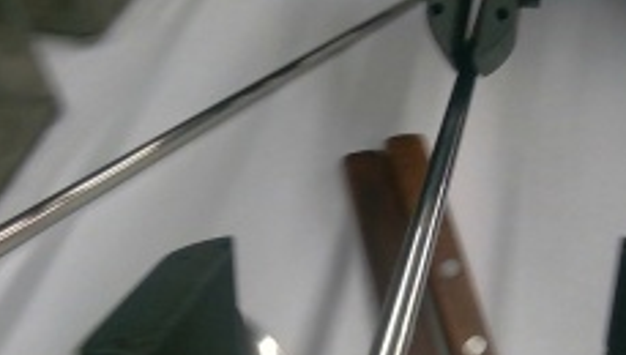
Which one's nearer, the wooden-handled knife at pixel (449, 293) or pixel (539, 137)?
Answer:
wooden-handled knife at pixel (449, 293)
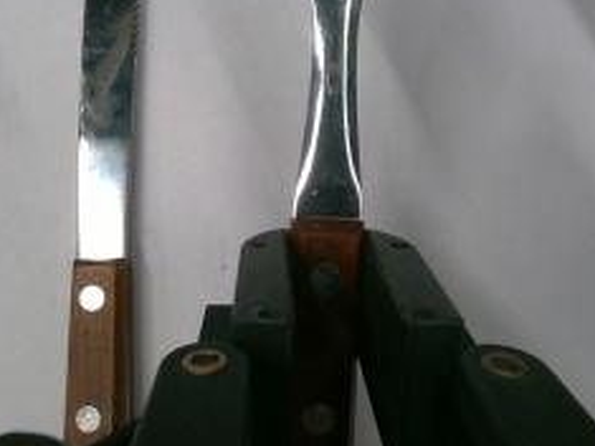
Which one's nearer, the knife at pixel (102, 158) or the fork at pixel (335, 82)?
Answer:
fork
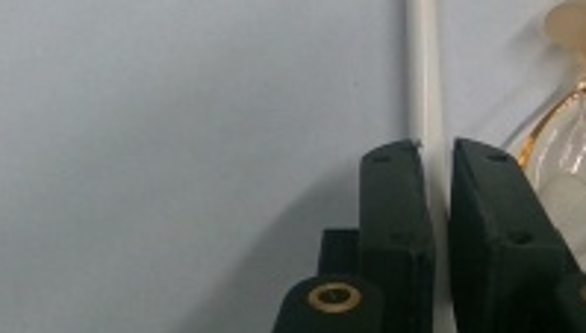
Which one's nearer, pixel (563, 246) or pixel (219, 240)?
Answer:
pixel (563, 246)
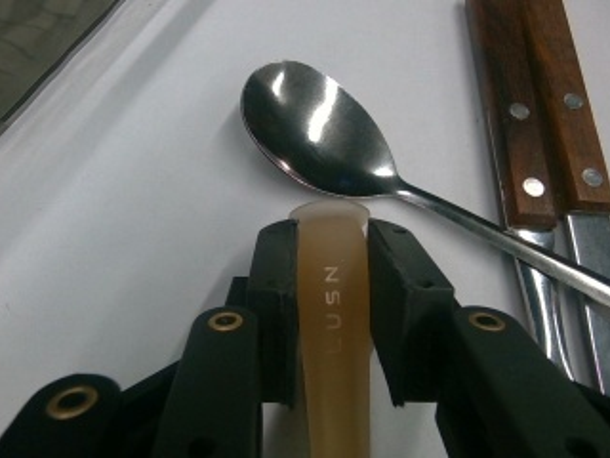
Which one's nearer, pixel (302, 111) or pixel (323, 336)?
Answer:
pixel (323, 336)
